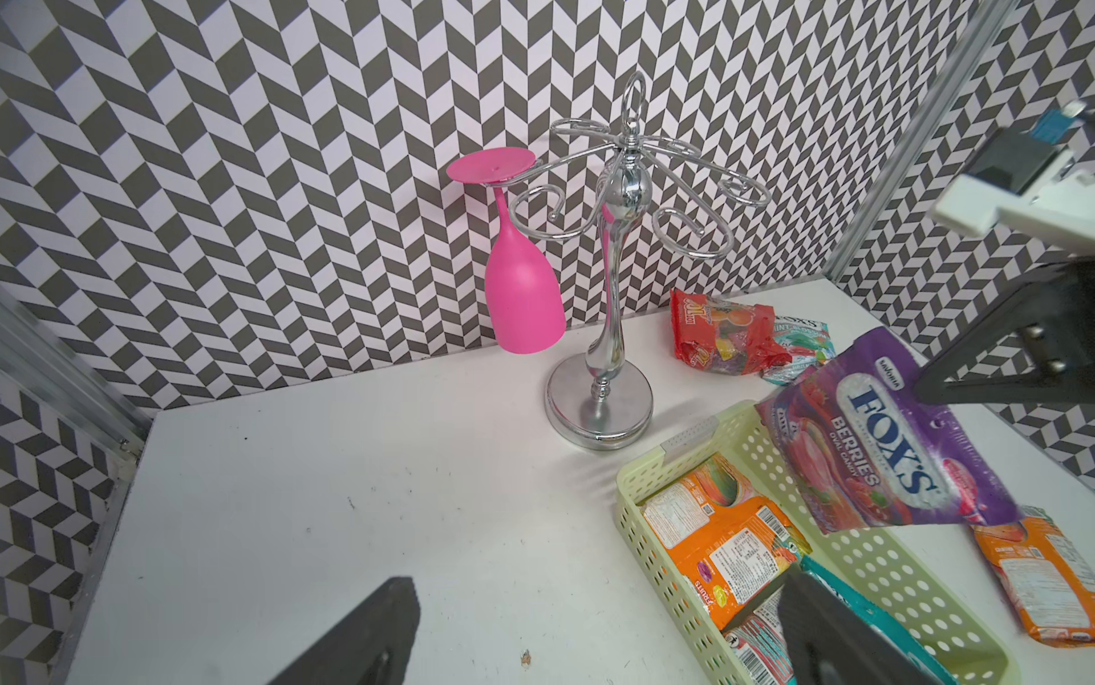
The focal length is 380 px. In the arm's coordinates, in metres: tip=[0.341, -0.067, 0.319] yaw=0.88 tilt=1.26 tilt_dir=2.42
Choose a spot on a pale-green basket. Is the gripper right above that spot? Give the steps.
Pale-green basket: at (864, 555)
Going straight down, the gripper lands: below the image
Gap right in the image ≈ 0.304 m
Gap up in the image ≈ 0.115 m
Image right, in the arm's axes = (cos(yaw), sin(yaw)) = (cos(0.88), sin(0.88)) = (0.637, 0.771)
Image up, in the arm's axes = (-sin(yaw), cos(yaw)) = (-0.771, 0.637)
Move = gap right * image right + gap up * image up = 0.304 * (0.637, 0.771) + 0.115 * (-0.771, 0.637) = (0.105, 0.308) m
Target = tip + move = (0.341, -0.067) + (0.105, 0.308) = (0.446, 0.241) m
Distance to move = sqrt(0.105^2 + 0.308^2) = 0.325 m
Lined up (within 0.02 m)? 0.325 >= 0.02, so no
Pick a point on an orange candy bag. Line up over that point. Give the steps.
Orange candy bag: at (724, 531)
Going straight down, the gripper lands: below the image
Gap right in the image ≈ 0.189 m
Gap up in the image ≈ 0.151 m
Image right, in the arm's axes = (cos(yaw), sin(yaw)) = (cos(0.88), sin(0.88)) = (0.637, 0.771)
Image up, in the arm's axes = (-sin(yaw), cos(yaw)) = (-0.771, 0.637)
Move = gap right * image right + gap up * image up = 0.189 * (0.637, 0.771) + 0.151 * (-0.771, 0.637) = (0.004, 0.242) m
Target = tip + move = (0.341, -0.067) + (0.004, 0.242) = (0.345, 0.175) m
Distance to move = sqrt(0.004^2 + 0.242^2) = 0.242 m
Lined up before the move (within 0.02 m)? 0.242 >= 0.02, so no
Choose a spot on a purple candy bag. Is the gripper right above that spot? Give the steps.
Purple candy bag: at (884, 460)
Going straight down, the gripper lands: below the image
Gap right in the image ≈ 0.240 m
Gap up in the image ≈ 0.127 m
Image right, in the arm's axes = (cos(yaw), sin(yaw)) = (cos(0.88), sin(0.88)) = (0.637, 0.771)
Image up, in the arm's axes = (-sin(yaw), cos(yaw)) = (-0.771, 0.637)
Move = gap right * image right + gap up * image up = 0.240 * (0.637, 0.771) + 0.127 * (-0.771, 0.637) = (0.055, 0.266) m
Target = tip + move = (0.341, -0.067) + (0.055, 0.266) = (0.396, 0.199) m
Distance to move = sqrt(0.055^2 + 0.266^2) = 0.272 m
Lined up (within 0.02 m)? 0.272 >= 0.02, so no
